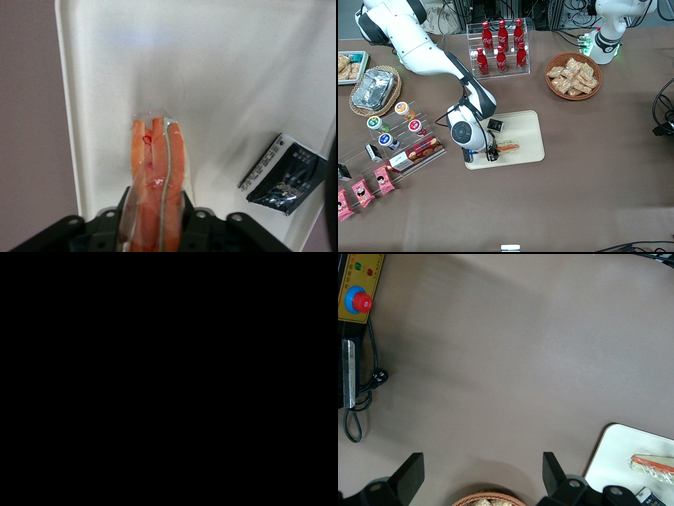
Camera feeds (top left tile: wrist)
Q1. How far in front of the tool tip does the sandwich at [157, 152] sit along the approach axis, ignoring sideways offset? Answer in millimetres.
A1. Roughly 14 mm.

